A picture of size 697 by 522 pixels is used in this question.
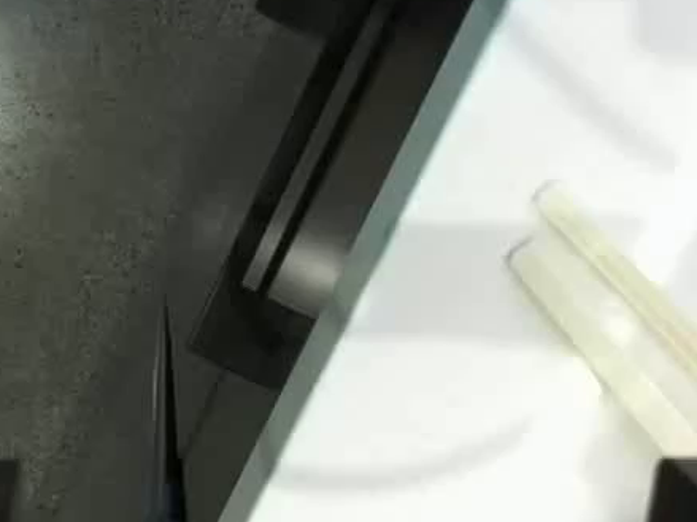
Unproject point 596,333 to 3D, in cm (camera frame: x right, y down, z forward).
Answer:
(7.5, 2.4, 38.6)

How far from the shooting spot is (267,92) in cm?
124.8

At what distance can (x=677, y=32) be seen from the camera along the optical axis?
0.38 m

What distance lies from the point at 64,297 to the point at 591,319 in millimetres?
943

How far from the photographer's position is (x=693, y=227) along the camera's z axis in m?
0.39

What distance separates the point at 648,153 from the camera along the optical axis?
38.1cm

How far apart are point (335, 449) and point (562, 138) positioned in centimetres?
11.9

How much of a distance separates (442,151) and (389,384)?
7.5cm

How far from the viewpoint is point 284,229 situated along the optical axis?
466 mm

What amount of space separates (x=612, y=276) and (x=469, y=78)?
7.7 cm

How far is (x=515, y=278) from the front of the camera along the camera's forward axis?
1.245 ft

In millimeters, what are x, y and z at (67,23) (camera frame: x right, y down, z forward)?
(-292, -249, 1205)

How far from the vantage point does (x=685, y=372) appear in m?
0.39

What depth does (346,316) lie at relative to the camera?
37.7 cm

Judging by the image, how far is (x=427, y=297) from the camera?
0.38m

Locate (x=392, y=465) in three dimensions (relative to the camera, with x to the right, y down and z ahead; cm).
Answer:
(1.4, 6.7, 38.5)
